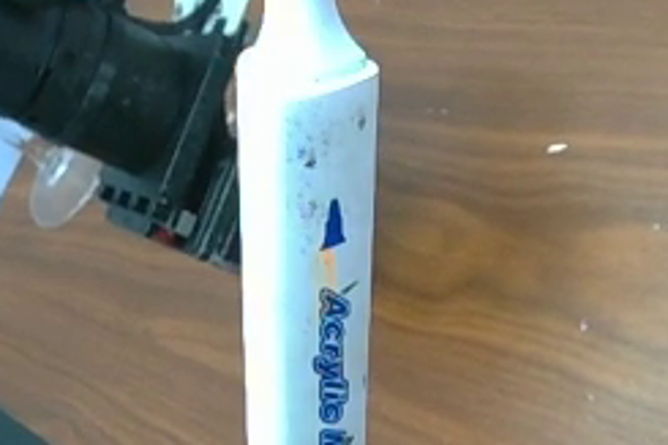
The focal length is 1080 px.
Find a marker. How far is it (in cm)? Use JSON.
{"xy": [306, 77], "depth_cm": 9.3}
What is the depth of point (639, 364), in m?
0.394
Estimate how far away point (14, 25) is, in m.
0.384
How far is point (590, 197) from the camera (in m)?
0.437
